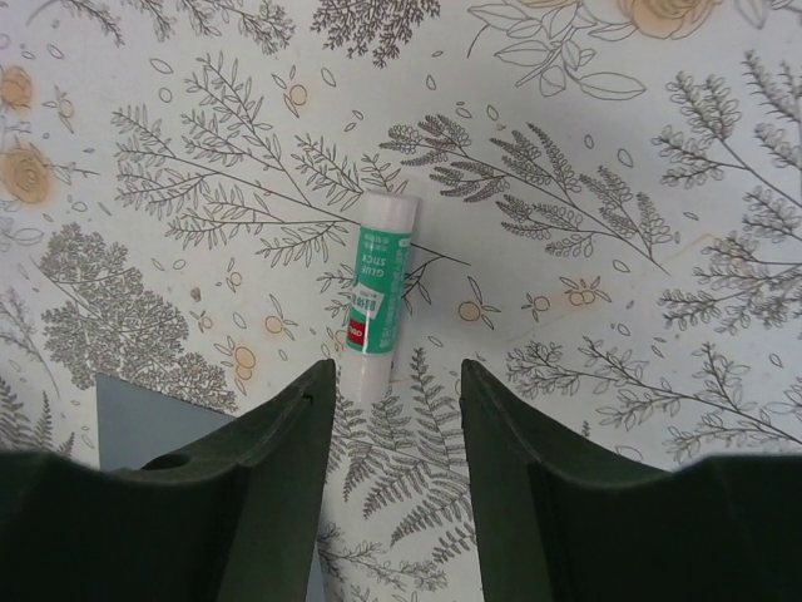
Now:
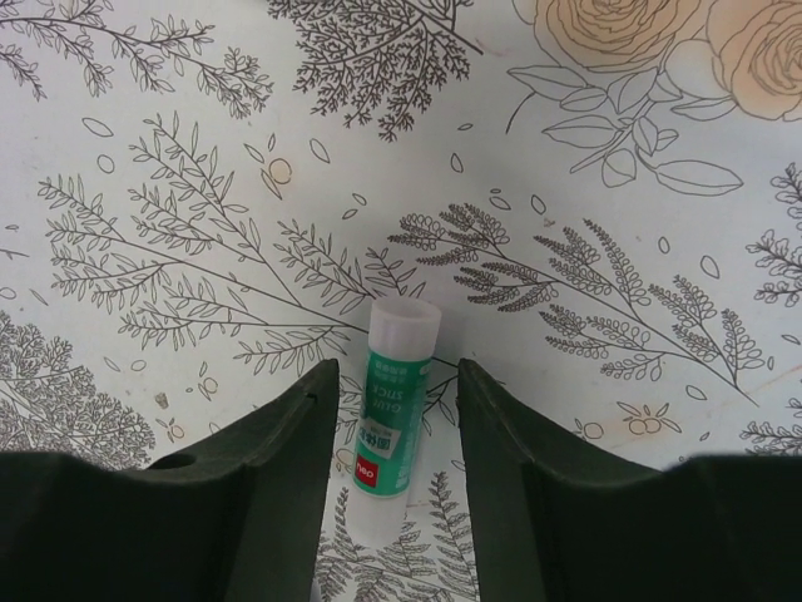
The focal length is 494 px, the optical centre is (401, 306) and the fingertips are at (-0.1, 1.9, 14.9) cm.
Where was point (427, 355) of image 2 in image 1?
[406, 231]
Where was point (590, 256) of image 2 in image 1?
[533, 153]
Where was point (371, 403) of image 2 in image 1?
[361, 270]
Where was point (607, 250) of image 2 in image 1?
[545, 147]
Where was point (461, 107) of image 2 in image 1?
[434, 38]
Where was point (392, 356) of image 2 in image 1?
[378, 229]
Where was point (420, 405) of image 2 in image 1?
[400, 275]
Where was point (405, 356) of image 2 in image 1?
[388, 229]
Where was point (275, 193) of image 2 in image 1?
[293, 113]
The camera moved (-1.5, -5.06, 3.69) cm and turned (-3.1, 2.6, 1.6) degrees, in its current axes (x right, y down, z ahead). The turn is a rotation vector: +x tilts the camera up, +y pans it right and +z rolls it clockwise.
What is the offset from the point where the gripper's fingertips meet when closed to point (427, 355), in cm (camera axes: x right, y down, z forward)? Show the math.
Same point in image 1: (406, 231)
Lens distortion: small
With the camera's turn undone = (406, 231) rotated by (3.1, -2.6, -1.6) degrees = (381, 204)
Shift in y = 204 − 355 = -151 px
Pixels from centre = 204 − 306 = -102 px
Depth = (focal length × move down − pixels from centre × move ahead) ÷ shift = (494 × (-5.06) − (-102) × 3.69) ÷ (-151) = (-2499.64 − (-376.38)) ÷ (-151) = -2123.26 ÷ (-151) = 14.1 cm
Right of the camera = (x − centre x) × depth ÷ focal length = (427 − 401) × 14.1 ÷ 494 = 0.7 cm
Down from the camera = (y − centre y) × depth ÷ focal length = (355 − 306) × 14.1 ÷ 494 = 1.4 cm
From the fingertips = (right, down, depth) − fingertips = (0.7, 1.4, 14.1) − (-0.1, 1.9, 14.9) = (0.8, -0.5, -0.8) cm
Between the fingers? maybe
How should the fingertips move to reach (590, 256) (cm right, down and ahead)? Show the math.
Same point in image 1: (533, 153)
Lens distortion: small
With the camera's turn undone = (533, 153) rotated by (3.1, -2.6, -1.6) degrees = (507, 122)
Shift in y = 122 − 256 = -134 px
Pixels from centre = 122 − 306 = -184 px
Depth = (focal length × move down − pixels from centre × move ahead) ÷ shift = (494 × (-5.06) − (-184) × 3.69) ÷ (-134) = (-2499.64 − (-678.96)) ÷ (-134) = -1820.68 ÷ (-134) = 13.6 cm
Right of the camera = (x − centre x) × depth ÷ focal length = (590 − 401) × 13.6 ÷ 494 = 5.2 cm
Down from the camera = (y − centre y) × depth ÷ focal length = (256 − 306) × 13.6 ÷ 494 = -1.4 cm
From the fingertips = (right, down, depth) − fingertips = (5.2, -1.4, 13.6) − (-0.1, 1.9, 14.9) = (5.3, -3.3, -1.3) cm
Between the fingers? no
